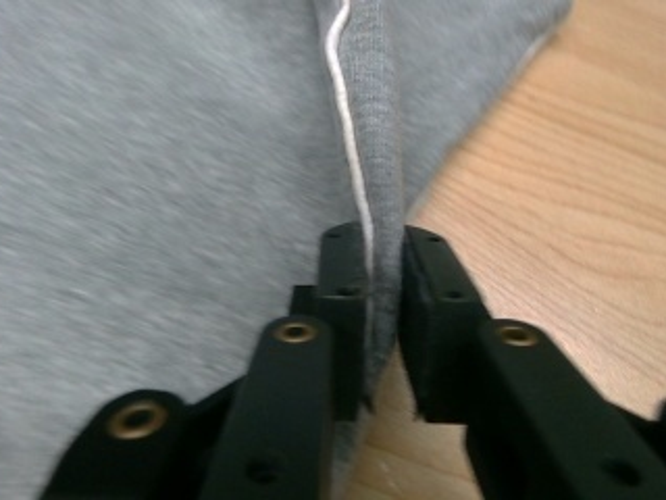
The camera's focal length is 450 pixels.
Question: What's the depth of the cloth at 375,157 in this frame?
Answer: Roughly 110 mm

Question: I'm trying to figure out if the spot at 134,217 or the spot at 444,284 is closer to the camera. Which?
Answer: The spot at 444,284

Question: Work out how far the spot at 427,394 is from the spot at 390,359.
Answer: Roughly 19 mm

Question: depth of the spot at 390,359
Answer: Roughly 97 mm

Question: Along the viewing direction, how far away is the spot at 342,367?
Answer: Roughly 78 mm

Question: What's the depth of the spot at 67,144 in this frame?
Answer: Roughly 114 mm

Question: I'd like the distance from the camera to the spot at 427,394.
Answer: Roughly 79 mm

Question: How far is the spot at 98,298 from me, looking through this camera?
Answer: Roughly 96 mm

